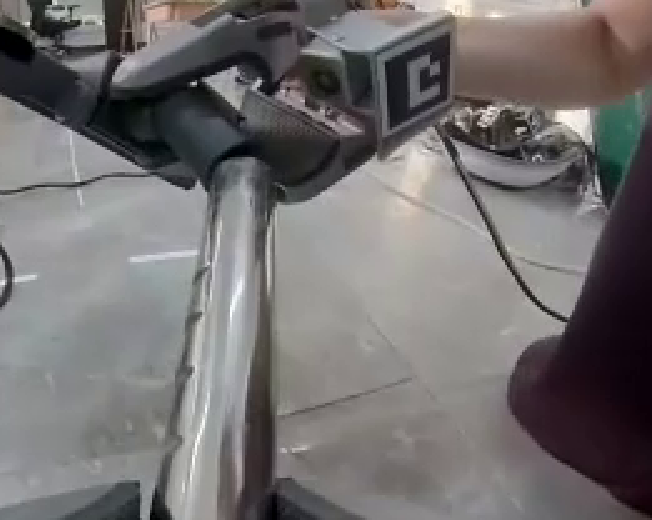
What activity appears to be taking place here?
Someone seems to be using a hand-held gripper device around a shiny metal tube.
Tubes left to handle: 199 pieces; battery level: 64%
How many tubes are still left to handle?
199 pieces
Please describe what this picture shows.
A shiny metal tube stands in front of the camera with a dark grey device bearing a black and white square marker at its top, while a person's arm and dark clothing show on the right above a grey floor.
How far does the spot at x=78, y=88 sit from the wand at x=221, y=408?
around 0.202 m
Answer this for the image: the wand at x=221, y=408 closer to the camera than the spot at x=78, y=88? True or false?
true
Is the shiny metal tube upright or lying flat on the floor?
Roughly upright
